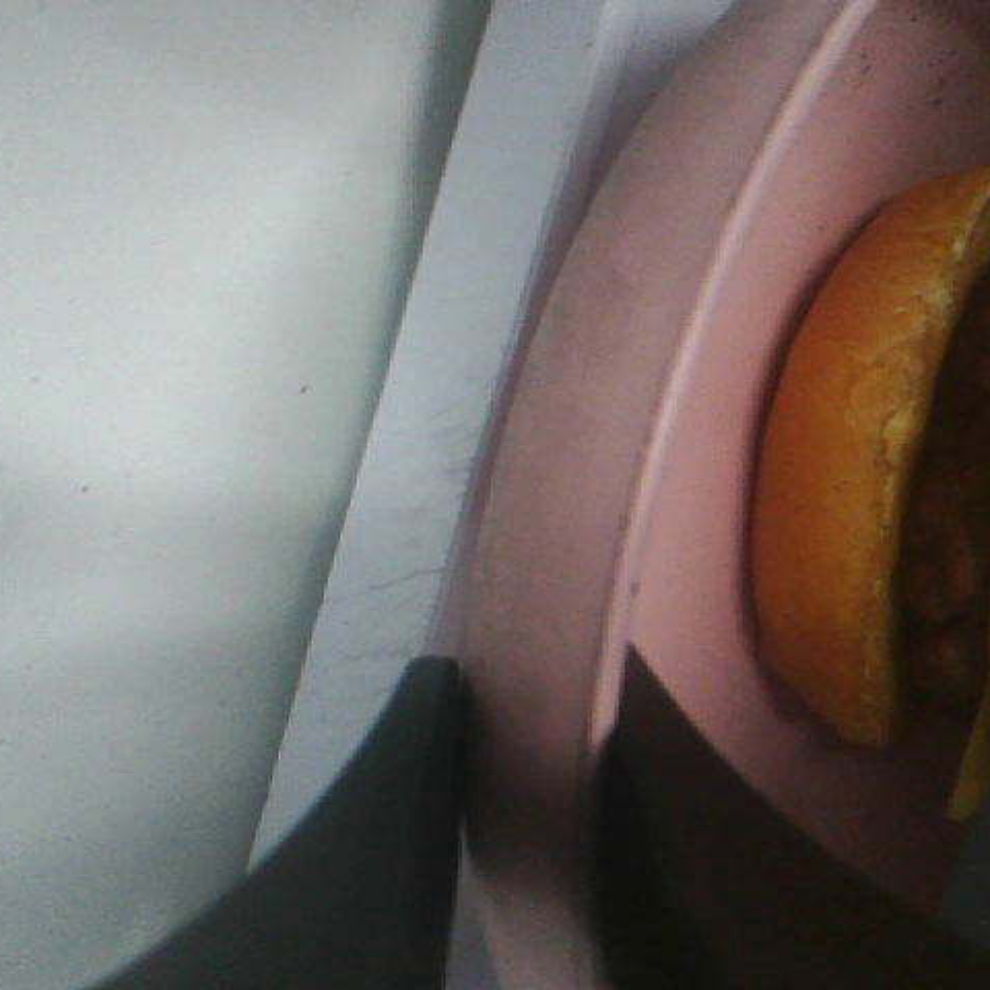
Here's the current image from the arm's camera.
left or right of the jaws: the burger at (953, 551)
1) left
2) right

2

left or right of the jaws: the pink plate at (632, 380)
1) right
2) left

1

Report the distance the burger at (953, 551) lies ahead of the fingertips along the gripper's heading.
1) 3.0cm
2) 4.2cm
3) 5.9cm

1

